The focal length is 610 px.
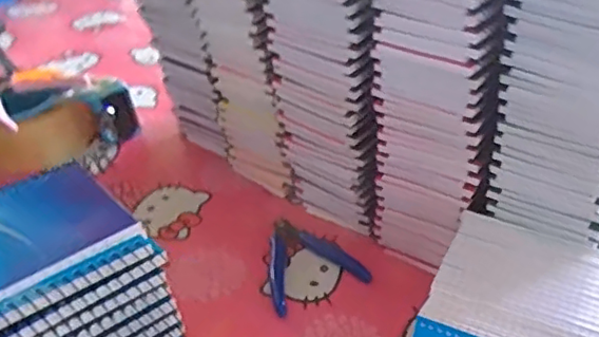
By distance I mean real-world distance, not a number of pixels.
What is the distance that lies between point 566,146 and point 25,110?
0.561 metres

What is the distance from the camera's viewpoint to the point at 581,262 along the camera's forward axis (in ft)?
1.370

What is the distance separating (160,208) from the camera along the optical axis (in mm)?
650

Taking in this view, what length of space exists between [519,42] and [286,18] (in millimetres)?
196

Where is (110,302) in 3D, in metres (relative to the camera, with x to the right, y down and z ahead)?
(-0.099, 0.072, 0.343)

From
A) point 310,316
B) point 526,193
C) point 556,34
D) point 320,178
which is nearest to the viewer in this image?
point 556,34

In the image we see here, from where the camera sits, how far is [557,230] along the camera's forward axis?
436 mm

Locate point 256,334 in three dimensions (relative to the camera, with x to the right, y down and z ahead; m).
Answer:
(-0.033, 0.133, 0.497)

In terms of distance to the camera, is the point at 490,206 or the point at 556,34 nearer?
the point at 556,34

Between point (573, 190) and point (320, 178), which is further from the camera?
point (320, 178)

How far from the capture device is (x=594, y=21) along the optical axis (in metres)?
0.365

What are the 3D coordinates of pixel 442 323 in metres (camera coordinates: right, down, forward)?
(0.096, 0.104, 0.396)

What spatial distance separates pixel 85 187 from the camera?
39.9 cm

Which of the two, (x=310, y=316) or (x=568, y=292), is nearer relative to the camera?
(x=568, y=292)

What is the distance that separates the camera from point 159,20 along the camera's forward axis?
689mm

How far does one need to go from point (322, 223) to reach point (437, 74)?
215 mm

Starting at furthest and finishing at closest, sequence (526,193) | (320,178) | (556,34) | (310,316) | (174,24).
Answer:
(174,24) > (320,178) > (310,316) > (526,193) > (556,34)

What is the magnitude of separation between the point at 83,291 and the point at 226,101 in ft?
1.158

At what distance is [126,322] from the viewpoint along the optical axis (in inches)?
14.04

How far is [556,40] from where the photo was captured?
1.271 feet

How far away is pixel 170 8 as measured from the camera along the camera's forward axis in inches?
25.86

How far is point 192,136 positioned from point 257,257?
23.1 cm

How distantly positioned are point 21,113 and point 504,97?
51.8cm
